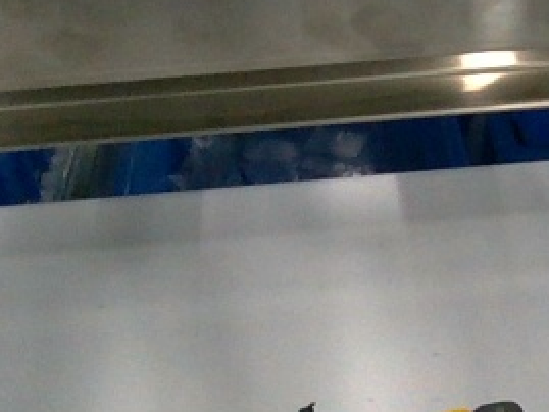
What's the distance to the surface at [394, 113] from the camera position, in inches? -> ~12.7 inches
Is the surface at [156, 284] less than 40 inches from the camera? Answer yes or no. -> yes
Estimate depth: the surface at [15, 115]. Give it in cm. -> ~35.0 centimetres
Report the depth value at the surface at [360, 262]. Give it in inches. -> ~16.0 inches
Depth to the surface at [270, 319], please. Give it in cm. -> ~39.0 centimetres
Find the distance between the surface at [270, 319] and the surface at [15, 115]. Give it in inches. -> ~5.6 inches
